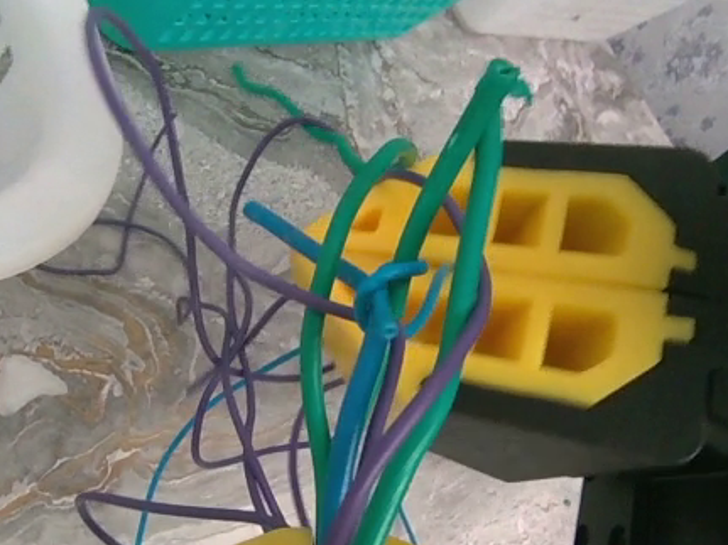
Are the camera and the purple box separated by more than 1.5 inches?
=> Not in this picture
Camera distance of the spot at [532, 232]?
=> Around 4.5 inches
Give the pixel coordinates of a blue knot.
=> [380, 287]
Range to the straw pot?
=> Not in the image
